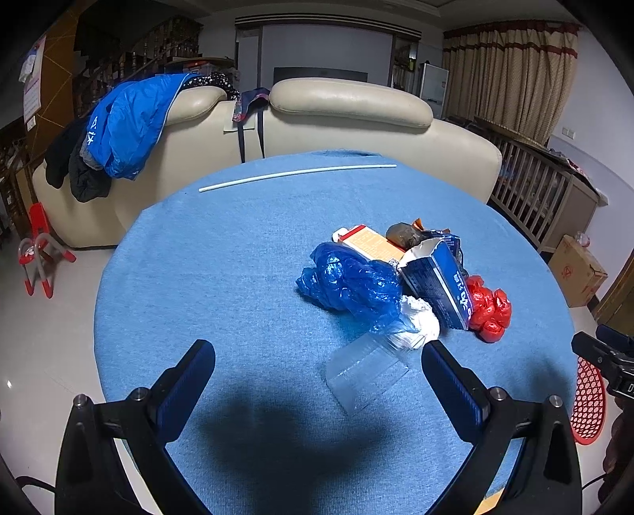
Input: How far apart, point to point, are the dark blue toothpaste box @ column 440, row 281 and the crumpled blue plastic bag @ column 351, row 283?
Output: The 3D distance between the dark blue toothpaste box @ column 440, row 281 and the crumpled blue plastic bag @ column 351, row 283 comes to 8.2 cm.
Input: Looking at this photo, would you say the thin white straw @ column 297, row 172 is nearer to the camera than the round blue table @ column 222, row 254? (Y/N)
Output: N
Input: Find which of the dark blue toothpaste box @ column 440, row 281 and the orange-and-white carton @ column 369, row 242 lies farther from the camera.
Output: Of the two, the dark blue toothpaste box @ column 440, row 281 and the orange-and-white carton @ column 369, row 242, the farther is the orange-and-white carton.
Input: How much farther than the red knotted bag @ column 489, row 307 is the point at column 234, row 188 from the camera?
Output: Depth-wise, the point at column 234, row 188 exceeds the red knotted bag @ column 489, row 307 by 25.6 cm.
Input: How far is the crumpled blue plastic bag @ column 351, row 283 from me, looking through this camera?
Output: Measured from the camera, the crumpled blue plastic bag @ column 351, row 283 is 22.1 cm away.
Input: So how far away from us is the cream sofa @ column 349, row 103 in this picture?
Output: The z-distance from the camera to the cream sofa @ column 349, row 103 is 58.5 cm.
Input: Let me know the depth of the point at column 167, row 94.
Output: From the lens, the point at column 167, row 94 is about 53.0 cm away.
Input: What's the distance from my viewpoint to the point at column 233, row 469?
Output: The depth at the point at column 233, row 469 is 13.3 cm.
